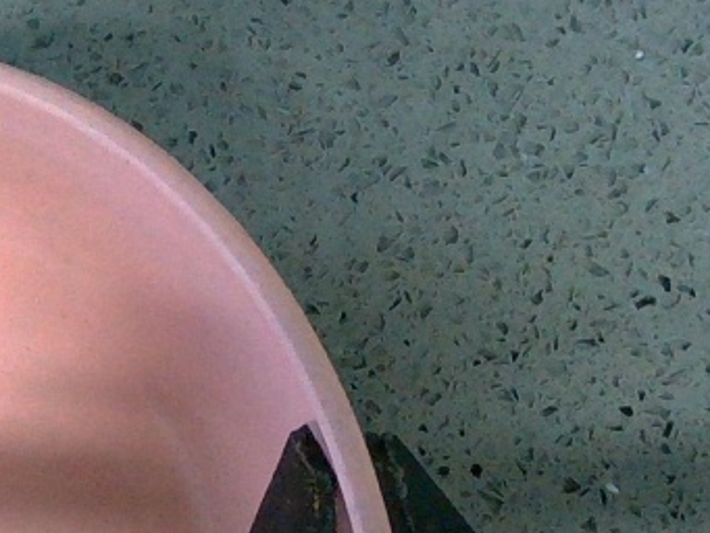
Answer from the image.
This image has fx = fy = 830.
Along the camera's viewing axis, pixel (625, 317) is 14.6 cm out.
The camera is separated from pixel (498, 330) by 14.6 cm.
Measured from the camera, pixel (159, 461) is 12.8 cm away.
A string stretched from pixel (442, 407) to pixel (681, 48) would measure 7.9 cm.
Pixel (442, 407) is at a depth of 14.2 cm.
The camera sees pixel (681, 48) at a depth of 15.9 cm.
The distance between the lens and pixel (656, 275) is 14.8 cm.
